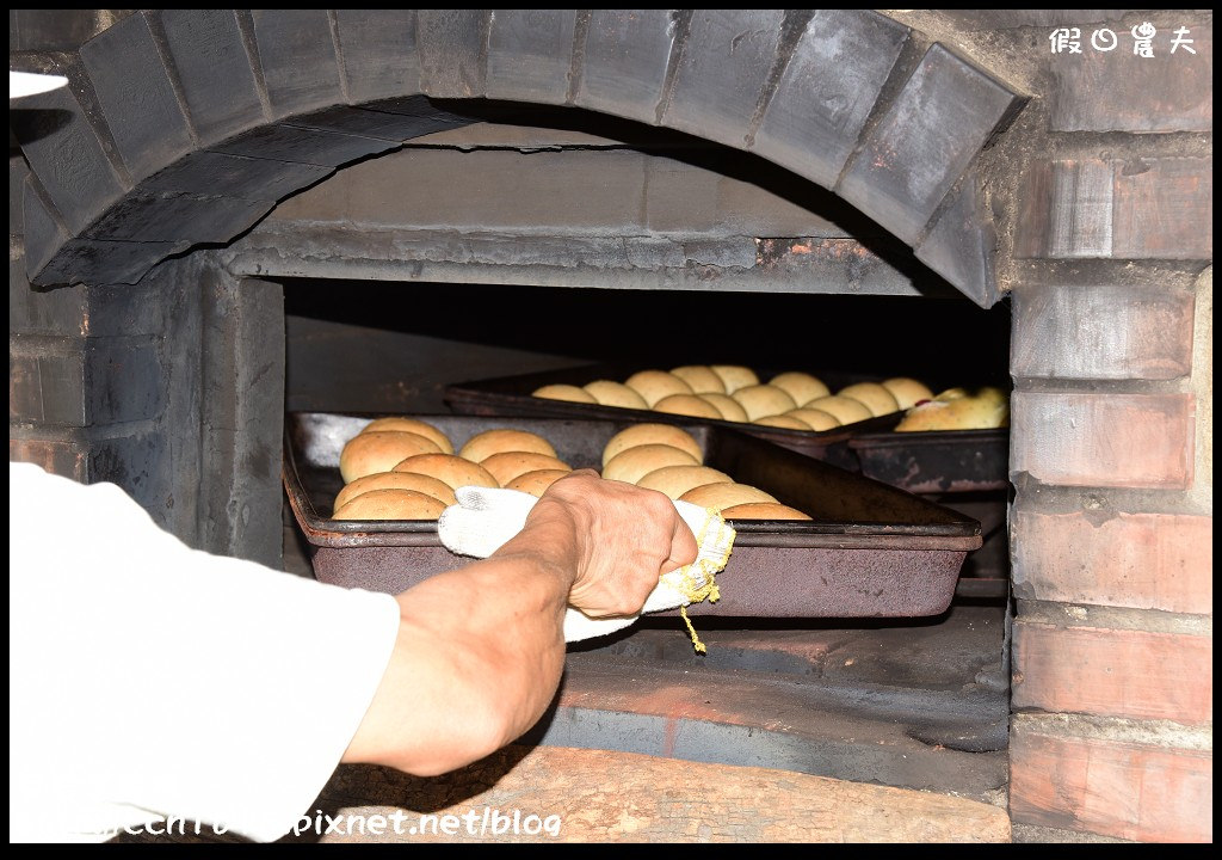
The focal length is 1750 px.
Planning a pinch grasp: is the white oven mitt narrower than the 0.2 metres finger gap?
Yes.
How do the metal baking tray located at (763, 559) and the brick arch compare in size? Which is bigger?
The brick arch.
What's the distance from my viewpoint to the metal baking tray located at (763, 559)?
1.177 metres.
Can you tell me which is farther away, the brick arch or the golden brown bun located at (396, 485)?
The golden brown bun.
